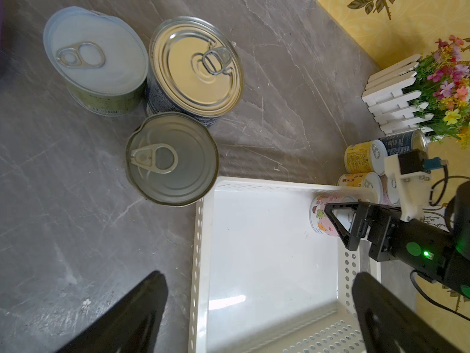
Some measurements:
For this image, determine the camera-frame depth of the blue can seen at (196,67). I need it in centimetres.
18.0 centimetres
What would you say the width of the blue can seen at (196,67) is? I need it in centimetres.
8.4 centimetres
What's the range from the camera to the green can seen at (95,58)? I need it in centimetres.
17.7 centimetres
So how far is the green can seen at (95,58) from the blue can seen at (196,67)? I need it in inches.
3.6 inches
